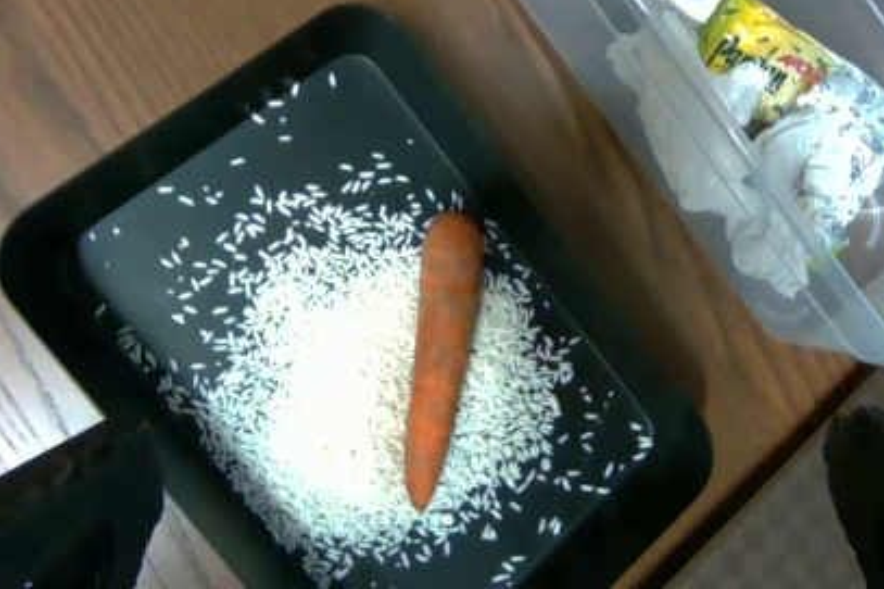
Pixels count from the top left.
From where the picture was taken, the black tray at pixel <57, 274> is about 30 centimetres away.
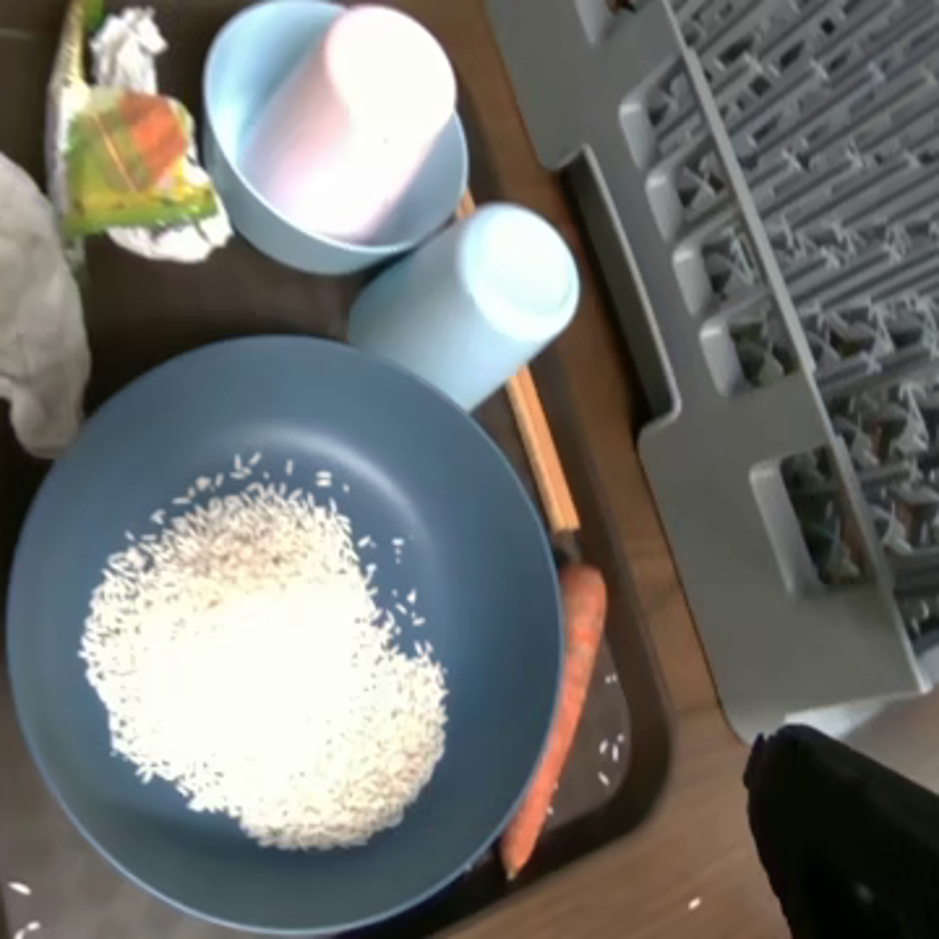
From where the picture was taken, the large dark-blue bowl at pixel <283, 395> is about 33 centimetres away.
